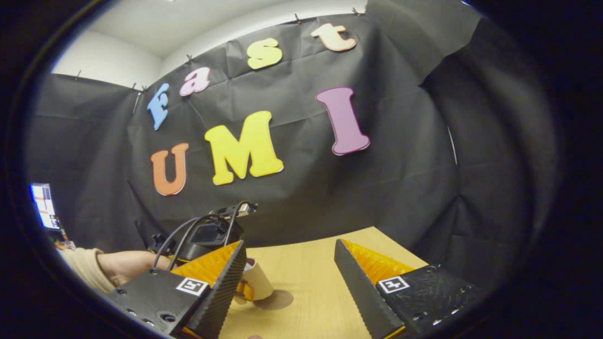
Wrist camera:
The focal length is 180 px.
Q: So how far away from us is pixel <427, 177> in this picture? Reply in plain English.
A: Pixel <427, 177> lies at roughly 55.6 cm from the camera.
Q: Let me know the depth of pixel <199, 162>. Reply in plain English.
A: The camera sees pixel <199, 162> at a depth of 76.1 cm.
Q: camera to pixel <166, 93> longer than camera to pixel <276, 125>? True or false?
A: true
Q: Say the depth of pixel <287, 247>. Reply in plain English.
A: Pixel <287, 247> is at a depth of 64.7 cm.
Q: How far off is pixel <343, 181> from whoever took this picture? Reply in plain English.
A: The estimated depth of pixel <343, 181> from the camera is 65.8 cm.
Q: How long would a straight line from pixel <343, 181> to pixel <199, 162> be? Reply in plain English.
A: The distance from pixel <343, 181> to pixel <199, 162> is 66.7 cm.
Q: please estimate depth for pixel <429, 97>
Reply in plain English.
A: Pixel <429, 97> lies at roughly 53.0 cm from the camera.
